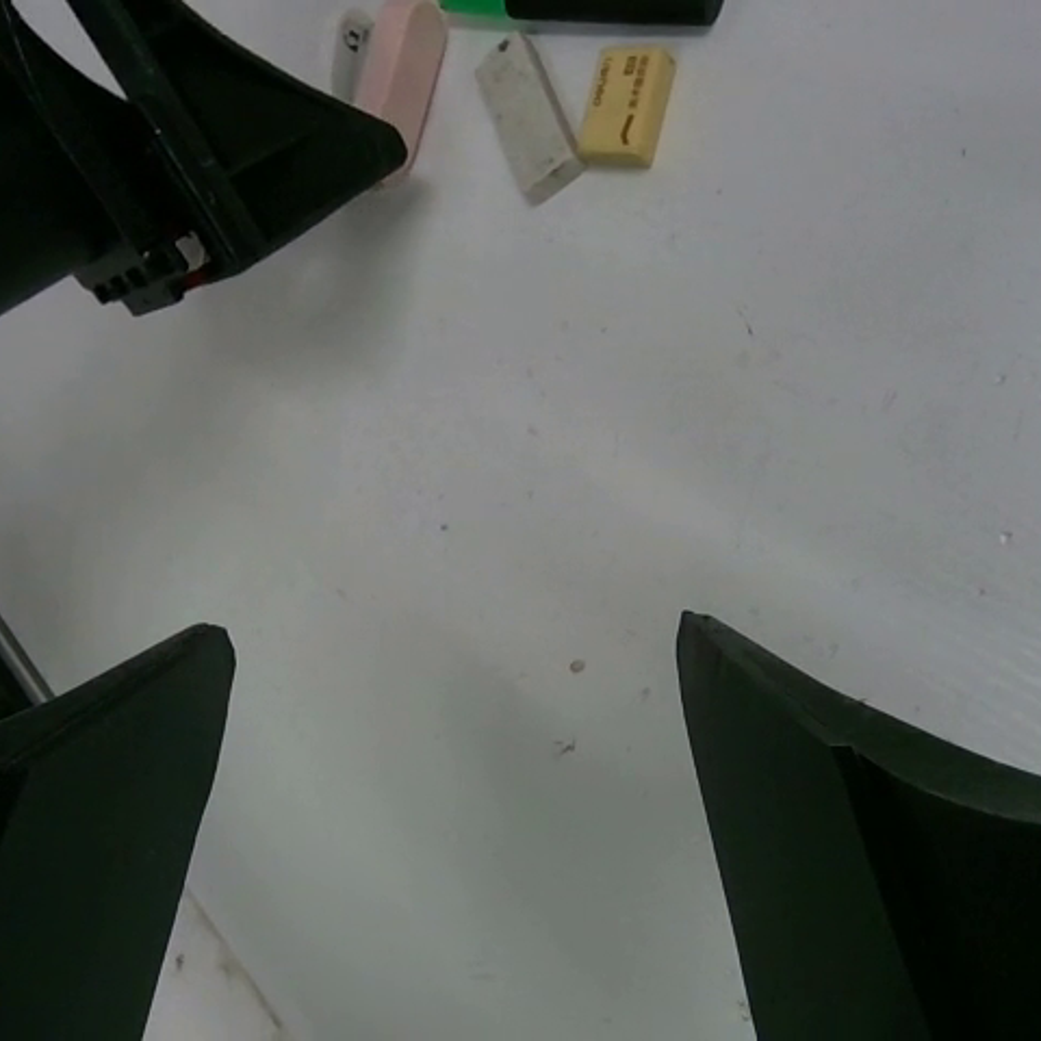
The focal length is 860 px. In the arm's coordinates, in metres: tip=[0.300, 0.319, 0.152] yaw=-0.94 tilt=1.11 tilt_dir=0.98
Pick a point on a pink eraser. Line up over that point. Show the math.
Pink eraser: at (400, 74)
Spot straight below the gripper: (714, 632)
Gap right in the image ~ -0.094 m
Gap up in the image ~ 0.199 m
Image right, in the arm's axes = (cos(yaw), sin(yaw)) = (cos(-0.94), sin(-0.94)) = (0.590, -0.808)
Image up, in the arm's axes = (-sin(yaw), cos(yaw)) = (0.808, 0.590)
Move = gap right * image right + gap up * image up = -0.094 * (0.590, -0.808) + 0.199 * (0.808, 0.590) = (0.105, 0.193) m
Target = tip + move = (0.300, 0.319) + (0.105, 0.193) = (0.405, 0.512) m
Length of the move = sqrt(0.105**2 + 0.193**2) = 0.220 m
Lined up before moving (within 0.02 m)? 0.220 >= 0.02, so no
